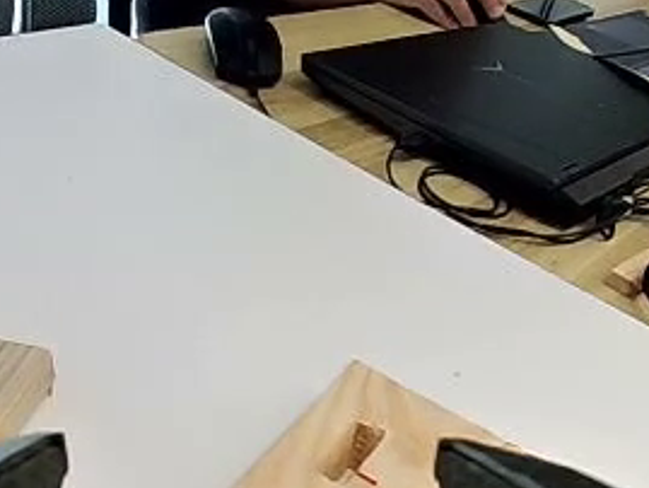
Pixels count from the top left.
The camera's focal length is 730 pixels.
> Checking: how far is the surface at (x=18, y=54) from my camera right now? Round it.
19in.
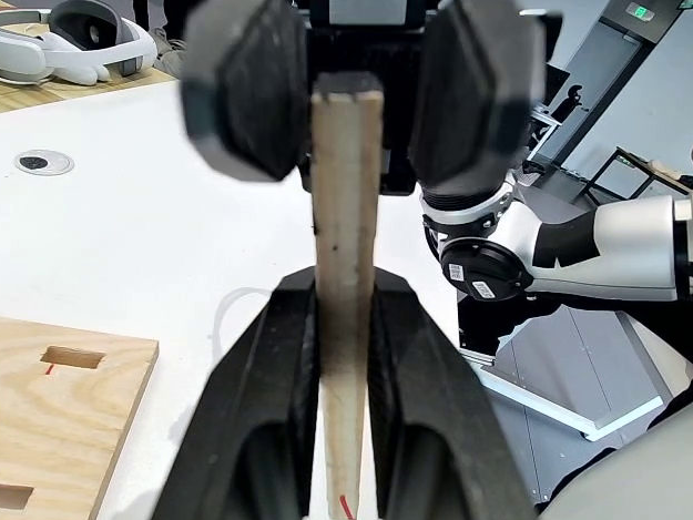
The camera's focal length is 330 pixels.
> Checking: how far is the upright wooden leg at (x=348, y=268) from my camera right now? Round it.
3in.
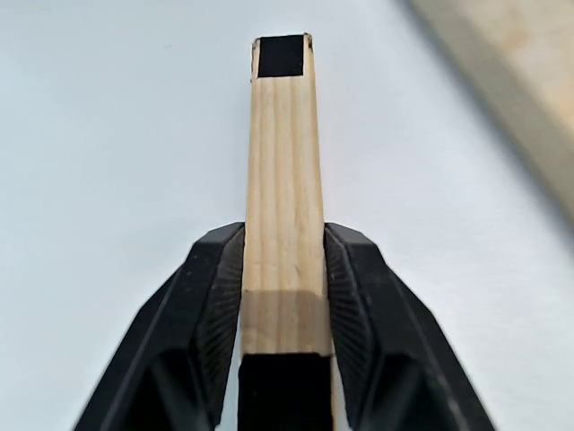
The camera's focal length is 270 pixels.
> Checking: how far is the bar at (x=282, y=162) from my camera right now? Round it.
4in.
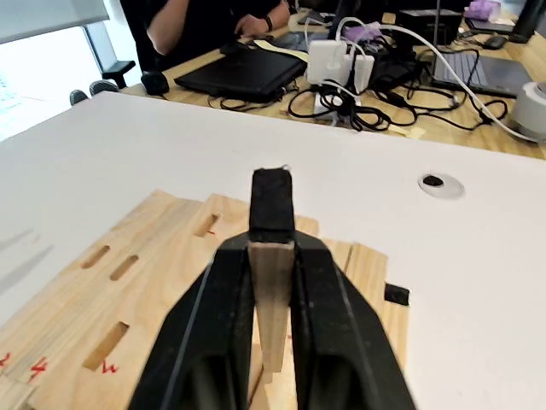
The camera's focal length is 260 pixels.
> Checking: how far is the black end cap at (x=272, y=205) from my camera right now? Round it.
3in.
